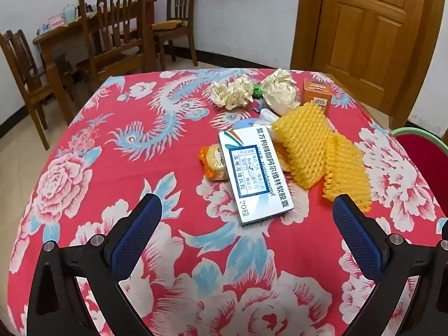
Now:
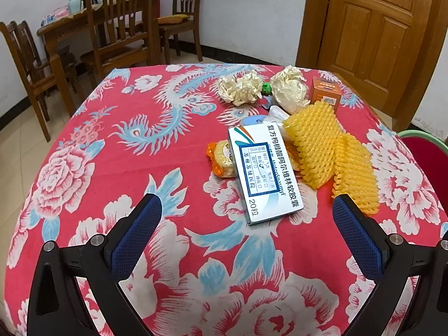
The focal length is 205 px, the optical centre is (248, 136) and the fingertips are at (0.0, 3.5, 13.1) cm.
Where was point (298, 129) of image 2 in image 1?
[287, 131]
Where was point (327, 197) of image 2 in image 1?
[318, 197]
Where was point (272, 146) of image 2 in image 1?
[261, 149]
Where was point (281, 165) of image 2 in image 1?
[270, 166]
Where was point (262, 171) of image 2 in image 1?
[252, 172]
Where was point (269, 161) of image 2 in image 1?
[258, 163]
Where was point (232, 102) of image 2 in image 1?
[224, 106]
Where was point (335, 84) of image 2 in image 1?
[326, 85]
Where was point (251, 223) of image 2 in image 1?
[242, 224]
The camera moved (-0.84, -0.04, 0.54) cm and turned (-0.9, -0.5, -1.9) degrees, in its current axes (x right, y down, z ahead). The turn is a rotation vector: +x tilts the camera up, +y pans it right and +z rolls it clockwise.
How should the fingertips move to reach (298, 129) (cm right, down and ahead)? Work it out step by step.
In image 1: (287, 131)
Lens distortion: small
Corrected for the turn = (287, 131) rotated by (0.9, 0.5, 1.9) degrees = (289, 129)
Parallax in x = 289 - 298 = -9 px, too small to triangulate
Depth by eye ≈ 19.5 cm
Right of the camera = (x - centre x) · depth / focal length = (298 - 248) · 19.5 / 205 = 4.8 cm
Down from the camera = (y - centre y) · depth / focal length = (129 - 136) · 19.5 / 205 = -0.7 cm
Offset = (right, down, depth) - fingertips = (4.8, -0.7, 19.5) - (0.0, 3.5, 13.1) = (4.8, -4.2, 6.4) cm
Between the fingers? no
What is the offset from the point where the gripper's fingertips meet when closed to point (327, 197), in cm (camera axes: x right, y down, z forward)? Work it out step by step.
In image 1: (318, 197)
Lens distortion: small
Corrected for the turn = (318, 197) rotated by (0.9, 0.5, 1.9) degrees = (318, 196)
Parallax in x = 318 - 327 = -9 px, too small to triangulate
Depth by eye ≈ 19.7 cm
Right of the camera ≈ 8.2 cm
Down from the camera ≈ 6.4 cm
Offset = (right, down, depth) - fingertips = (8.2, 6.4, 19.7) - (0.0, 3.5, 13.1) = (8.2, 2.9, 6.6) cm
Between the fingers? no
